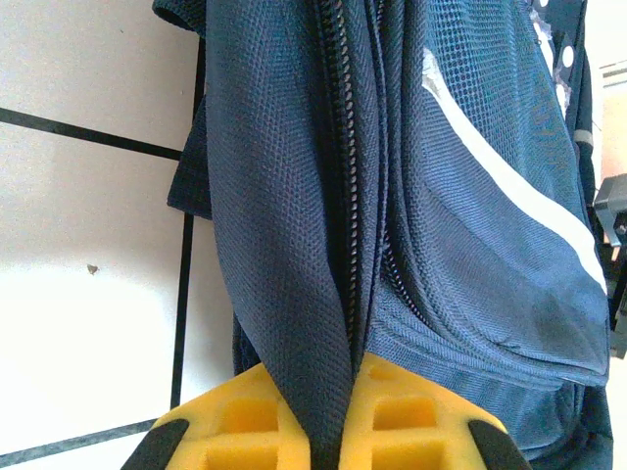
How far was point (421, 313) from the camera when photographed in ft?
0.329

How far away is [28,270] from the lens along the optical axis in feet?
0.381

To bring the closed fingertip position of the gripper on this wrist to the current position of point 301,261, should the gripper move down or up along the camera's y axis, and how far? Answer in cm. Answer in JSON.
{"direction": "up", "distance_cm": 3.0}

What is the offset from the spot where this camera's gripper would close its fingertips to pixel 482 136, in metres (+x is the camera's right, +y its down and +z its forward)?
(0.048, -0.063, 0.018)

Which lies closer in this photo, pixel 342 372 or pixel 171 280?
pixel 342 372

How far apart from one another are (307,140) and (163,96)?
10.1 cm

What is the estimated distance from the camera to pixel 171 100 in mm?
146

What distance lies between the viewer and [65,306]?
12.3cm

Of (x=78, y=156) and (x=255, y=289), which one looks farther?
(x=78, y=156)

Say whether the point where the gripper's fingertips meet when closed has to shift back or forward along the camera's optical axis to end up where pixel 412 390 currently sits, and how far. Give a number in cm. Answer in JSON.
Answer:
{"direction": "back", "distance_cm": 2.0}

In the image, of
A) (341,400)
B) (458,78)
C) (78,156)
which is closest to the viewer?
(341,400)

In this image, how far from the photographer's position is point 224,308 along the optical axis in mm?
162

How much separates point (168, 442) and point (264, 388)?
0.020 meters

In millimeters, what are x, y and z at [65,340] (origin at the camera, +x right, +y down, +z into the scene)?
(-79, 33, 123)

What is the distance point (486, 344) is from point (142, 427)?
0.407 ft

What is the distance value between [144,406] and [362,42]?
0.138m

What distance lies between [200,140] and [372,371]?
102 mm

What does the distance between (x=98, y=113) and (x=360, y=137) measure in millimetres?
104

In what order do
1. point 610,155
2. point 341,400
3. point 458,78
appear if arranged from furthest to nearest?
1. point 610,155
2. point 458,78
3. point 341,400

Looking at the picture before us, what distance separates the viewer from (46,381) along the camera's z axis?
0.391 feet

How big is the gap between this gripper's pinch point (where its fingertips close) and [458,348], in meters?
0.053

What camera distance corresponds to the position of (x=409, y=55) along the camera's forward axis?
7.5cm

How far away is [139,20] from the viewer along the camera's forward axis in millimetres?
138

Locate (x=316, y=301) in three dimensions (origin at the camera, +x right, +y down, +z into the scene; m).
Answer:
(0.001, 0.010, 0.064)

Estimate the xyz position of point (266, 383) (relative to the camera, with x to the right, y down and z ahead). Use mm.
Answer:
(-9, 28, 75)

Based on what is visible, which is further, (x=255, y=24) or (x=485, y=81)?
(x=485, y=81)

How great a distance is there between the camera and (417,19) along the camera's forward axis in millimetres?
75
